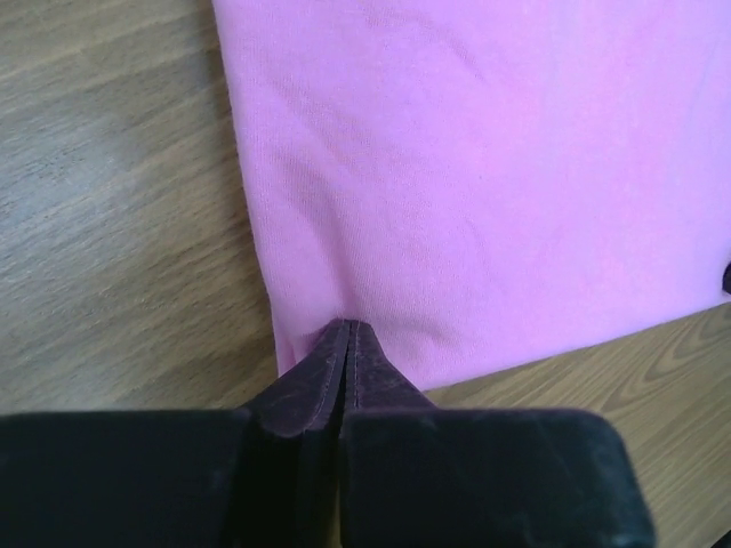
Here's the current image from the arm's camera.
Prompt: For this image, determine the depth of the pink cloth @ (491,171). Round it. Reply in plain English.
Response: In this image, the depth of the pink cloth @ (491,171) is roughly 6 in.

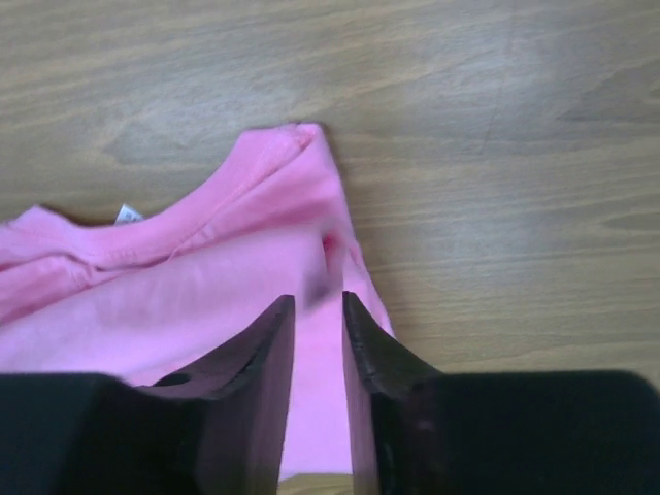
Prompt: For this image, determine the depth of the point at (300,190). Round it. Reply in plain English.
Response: In this image, the depth of the point at (300,190) is roughly 9 in.

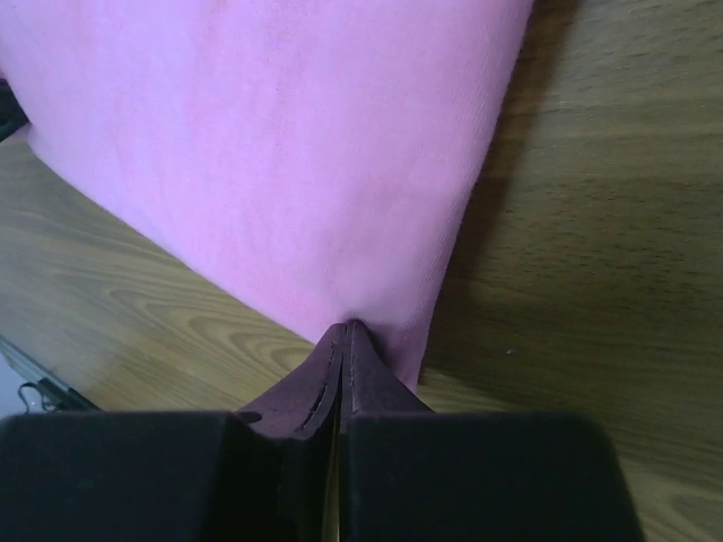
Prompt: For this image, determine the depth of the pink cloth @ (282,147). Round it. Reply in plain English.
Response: In this image, the depth of the pink cloth @ (282,147) is roughly 5 in.

